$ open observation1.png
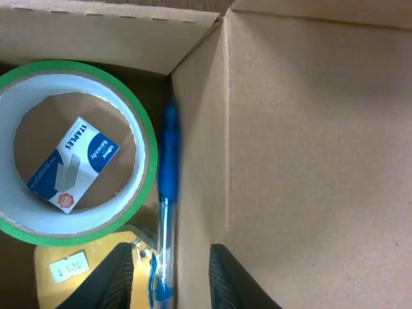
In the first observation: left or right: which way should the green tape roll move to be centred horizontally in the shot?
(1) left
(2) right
2
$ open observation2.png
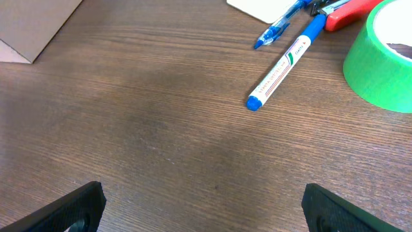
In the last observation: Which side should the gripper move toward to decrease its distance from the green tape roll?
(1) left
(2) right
2
